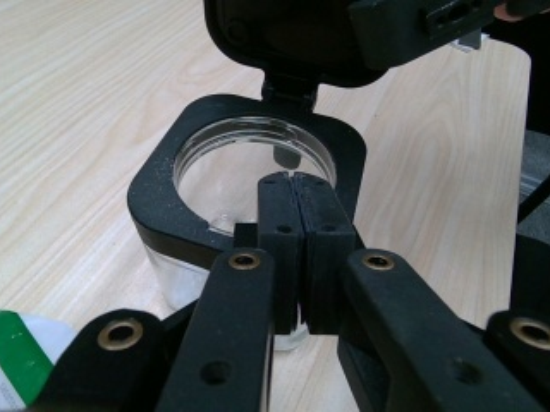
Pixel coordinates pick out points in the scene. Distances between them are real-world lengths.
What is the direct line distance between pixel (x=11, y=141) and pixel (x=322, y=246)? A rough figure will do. Roughly 26 cm.
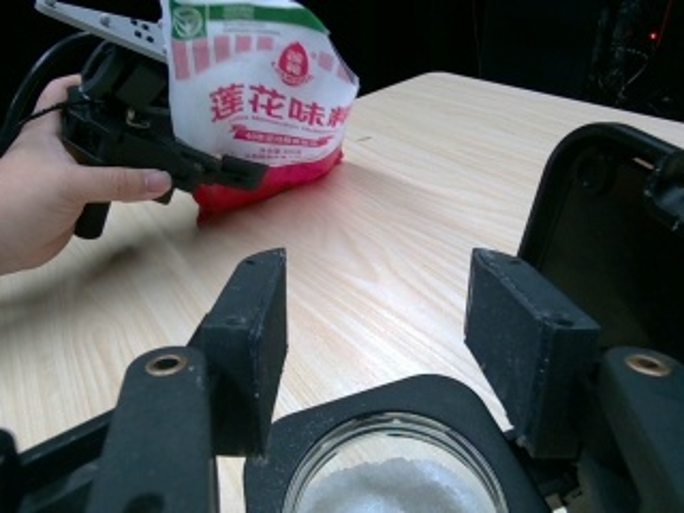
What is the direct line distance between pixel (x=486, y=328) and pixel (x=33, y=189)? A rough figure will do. Roughly 29 cm.
